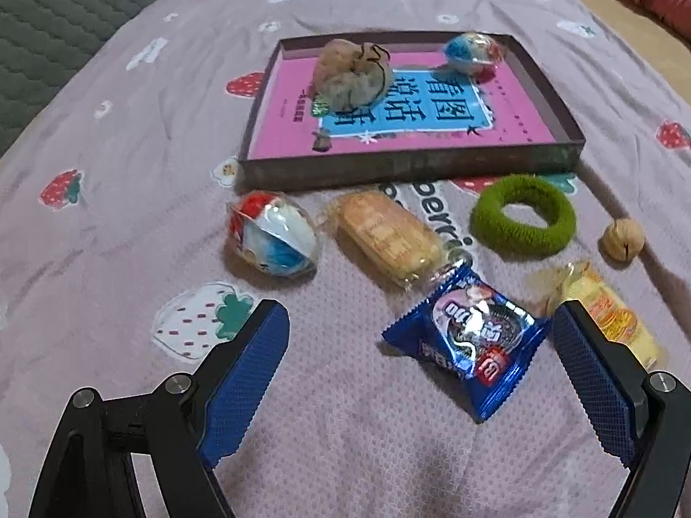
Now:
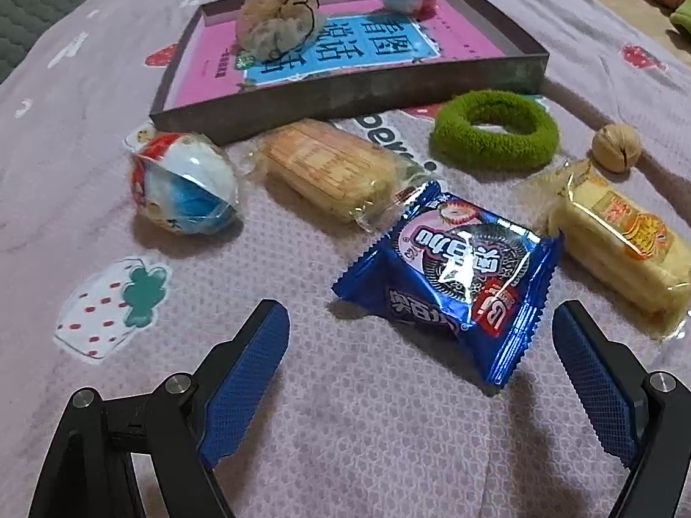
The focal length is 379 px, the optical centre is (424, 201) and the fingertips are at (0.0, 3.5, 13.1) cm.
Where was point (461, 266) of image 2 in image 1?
[473, 334]
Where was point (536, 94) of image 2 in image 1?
[570, 173]
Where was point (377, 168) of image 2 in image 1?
[426, 247]
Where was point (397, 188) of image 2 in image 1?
[438, 264]
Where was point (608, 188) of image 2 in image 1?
[599, 284]
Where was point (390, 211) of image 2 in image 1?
[431, 280]
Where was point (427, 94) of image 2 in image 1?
[475, 168]
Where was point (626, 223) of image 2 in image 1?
[604, 317]
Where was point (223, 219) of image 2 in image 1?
[304, 269]
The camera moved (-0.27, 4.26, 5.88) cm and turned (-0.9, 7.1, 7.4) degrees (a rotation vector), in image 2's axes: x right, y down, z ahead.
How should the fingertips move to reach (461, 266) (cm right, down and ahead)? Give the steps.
Match in image 1: (473, 334)
Lens distortion: too large to triangulate
Estimated depth ~ 14.0 cm
Right of the camera = (x - centre x) * depth / focal length = (461 - 424) * 14.0 / 379 = 1.4 cm
Down from the camera = (y - centre y) * depth / focal length = (266 - 201) * 14.0 / 379 = 2.4 cm
Offset = (right, down, depth) - fingertips = (1.4, 2.4, 14.0) - (0.0, 3.5, 13.1) = (1.4, -1.1, 0.9) cm
Between the fingers? maybe
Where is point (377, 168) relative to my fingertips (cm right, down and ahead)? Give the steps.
Match in image 1: (426, 247)
Lens distortion: small
Without the rotation = (426, 247) rotated by (0.9, -7.1, -7.4) degrees = (385, 244)
Shift in y = 244 - 168 = 76 px
Pixels from centre = 244 - 201 = 43 px
Depth = (focal length * move down - pixels from centre * move ahead) / shift = (379 * 4.26 - 43 * 5.88) / 76 = (1614.54 - 252.84) / 76 = 1361.7 / 76 = 17.9 cm
Right of the camera = (x - centre x) * depth / focal length = (377 - 424) * 17.9 / 379 = -2.2 cm
Down from the camera = (y - centre y) * depth / focal length = (168 - 201) * 17.9 / 379 = -1.6 cm
Offset = (right, down, depth) - fingertips = (-2.2, -1.6, 17.9) - (0.0, 3.5, 13.1) = (-2.2, -5.1, 4.8) cm
Between the fingers? no
